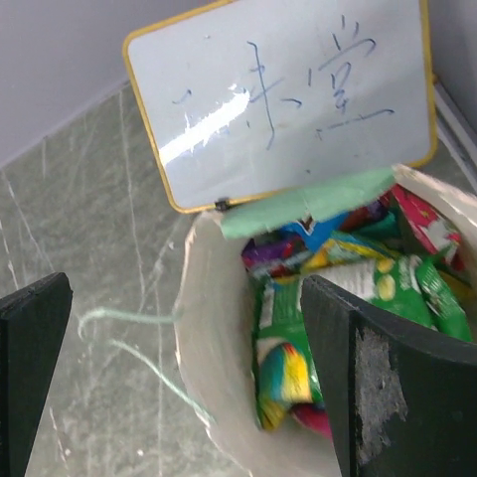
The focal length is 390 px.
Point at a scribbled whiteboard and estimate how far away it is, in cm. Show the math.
Location: (282, 99)
Edge pixels: (143, 120), (430, 59)
Apparent span = √((430 − 143)² + (120 − 59)²) = 293 px
Real span ≈ 30.1 cm
Depth = focal length × real span / apparent span = 390 × 30.1 / 293 = 40.1 cm
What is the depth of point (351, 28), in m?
0.38
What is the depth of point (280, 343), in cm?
29.9
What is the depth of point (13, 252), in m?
0.61
